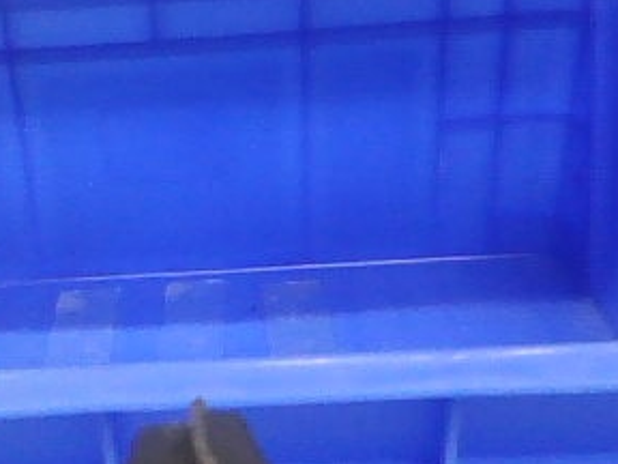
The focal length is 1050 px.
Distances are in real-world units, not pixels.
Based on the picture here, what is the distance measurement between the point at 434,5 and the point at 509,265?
139 mm

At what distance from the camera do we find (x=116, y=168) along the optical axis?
0.506 metres

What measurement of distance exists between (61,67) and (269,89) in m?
0.098

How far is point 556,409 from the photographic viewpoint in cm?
21.4

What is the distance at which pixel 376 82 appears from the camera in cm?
50.0

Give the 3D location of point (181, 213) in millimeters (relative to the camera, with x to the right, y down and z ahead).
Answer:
(-64, -9, 520)

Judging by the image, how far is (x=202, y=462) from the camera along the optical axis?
10.0 centimetres

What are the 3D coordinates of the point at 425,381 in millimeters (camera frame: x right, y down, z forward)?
(22, 28, 204)

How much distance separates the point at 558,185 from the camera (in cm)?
53.1

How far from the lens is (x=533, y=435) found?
0.217m

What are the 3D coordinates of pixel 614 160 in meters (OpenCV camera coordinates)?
(0.132, -0.032, 0.478)

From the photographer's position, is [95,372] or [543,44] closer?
[95,372]

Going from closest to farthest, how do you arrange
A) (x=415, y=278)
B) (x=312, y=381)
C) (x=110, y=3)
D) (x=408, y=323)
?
(x=312, y=381) < (x=110, y=3) < (x=408, y=323) < (x=415, y=278)

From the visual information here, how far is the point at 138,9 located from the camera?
47.1 centimetres

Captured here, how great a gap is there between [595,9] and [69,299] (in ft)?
0.920

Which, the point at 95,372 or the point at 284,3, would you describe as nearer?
the point at 95,372

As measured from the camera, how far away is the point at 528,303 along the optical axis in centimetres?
51.5

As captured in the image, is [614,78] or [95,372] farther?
[614,78]

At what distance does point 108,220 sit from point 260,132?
89 mm

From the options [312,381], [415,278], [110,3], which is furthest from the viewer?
[415,278]

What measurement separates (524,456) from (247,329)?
0.931 feet

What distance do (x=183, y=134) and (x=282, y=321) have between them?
0.101 meters

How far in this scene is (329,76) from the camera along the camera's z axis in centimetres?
49.6
